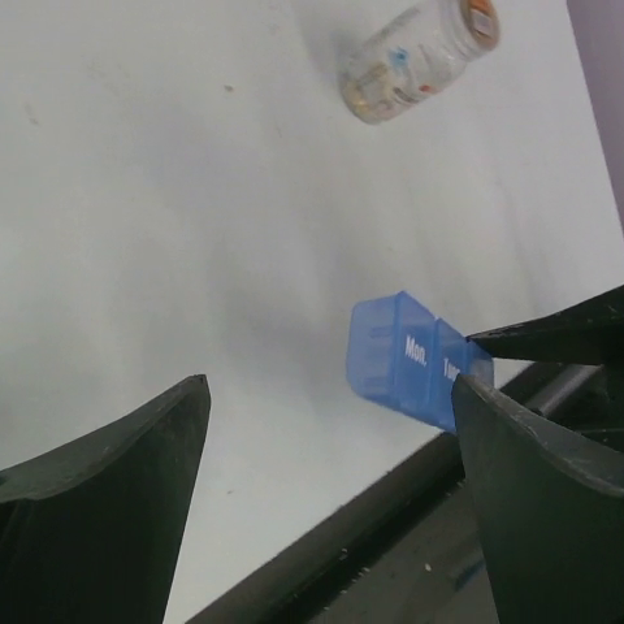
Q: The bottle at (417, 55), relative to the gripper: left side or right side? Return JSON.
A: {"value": "right"}
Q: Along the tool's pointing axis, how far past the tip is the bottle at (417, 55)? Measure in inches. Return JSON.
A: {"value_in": 9}
